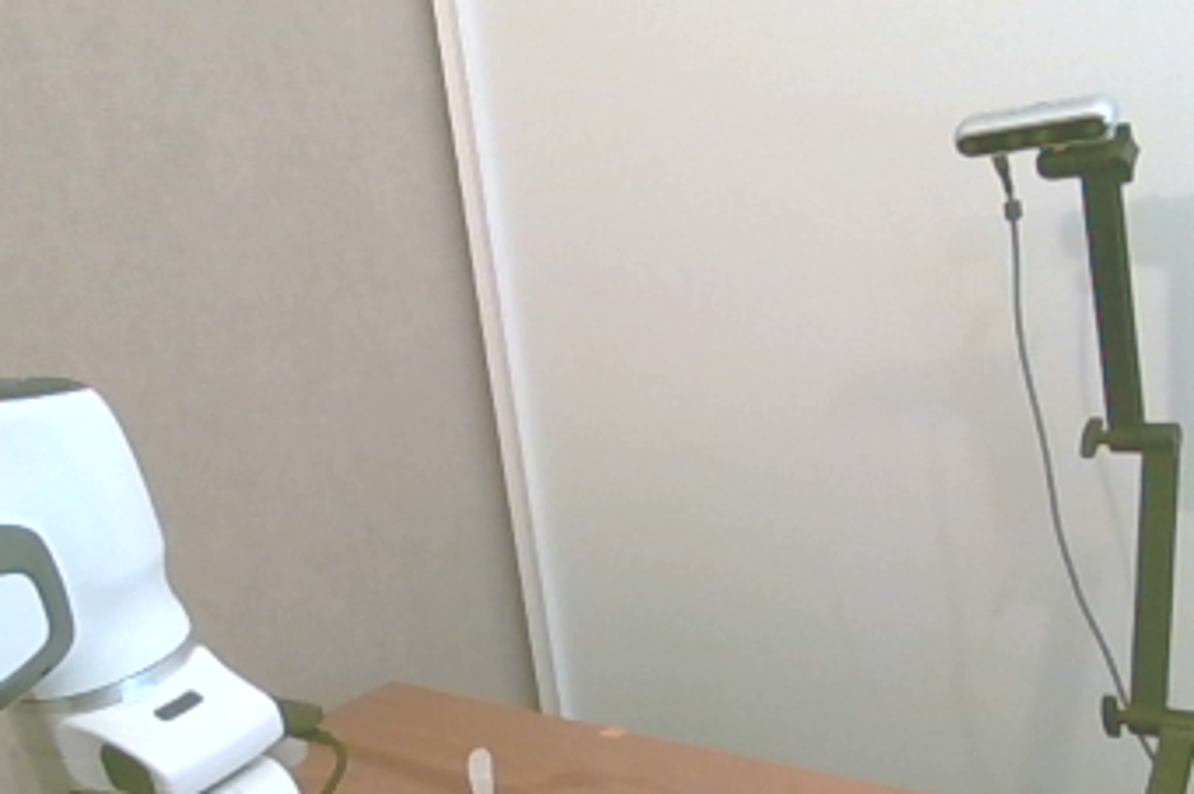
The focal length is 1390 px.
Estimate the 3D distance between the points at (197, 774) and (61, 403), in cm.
16.5
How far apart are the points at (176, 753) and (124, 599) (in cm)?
7.2
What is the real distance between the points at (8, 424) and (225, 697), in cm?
14.8
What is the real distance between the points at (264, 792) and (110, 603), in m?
0.105
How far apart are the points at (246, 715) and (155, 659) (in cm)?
5.1
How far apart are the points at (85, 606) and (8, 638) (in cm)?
4.7
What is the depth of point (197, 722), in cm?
59.9
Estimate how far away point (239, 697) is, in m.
0.616
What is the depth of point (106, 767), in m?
0.599
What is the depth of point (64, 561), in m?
0.573
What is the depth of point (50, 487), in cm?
57.2
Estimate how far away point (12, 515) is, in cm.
56.0
